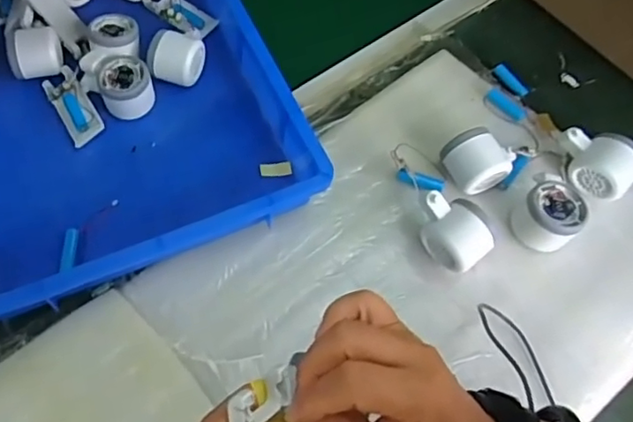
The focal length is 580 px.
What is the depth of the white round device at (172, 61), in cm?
69.6
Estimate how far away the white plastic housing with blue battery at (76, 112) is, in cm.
68.2
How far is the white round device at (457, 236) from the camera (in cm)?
59.9
